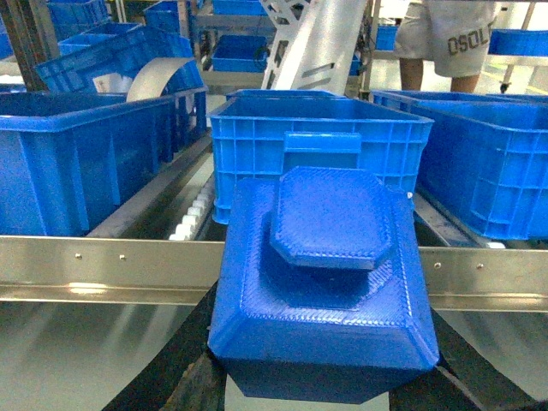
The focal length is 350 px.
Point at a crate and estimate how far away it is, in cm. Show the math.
Location: (269, 136)
Opposite edges: (215, 162), (426, 139)
Span in the image = √((426 − 215)² + (162 − 139)²) = 212 px
Actual span ≈ 30.4 cm
Distance = focal length × actual span ÷ span in the image = 350 × 30.4 ÷ 212 = 50.2 cm
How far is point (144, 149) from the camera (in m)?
0.697
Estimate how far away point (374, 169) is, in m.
0.511
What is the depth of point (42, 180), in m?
0.426
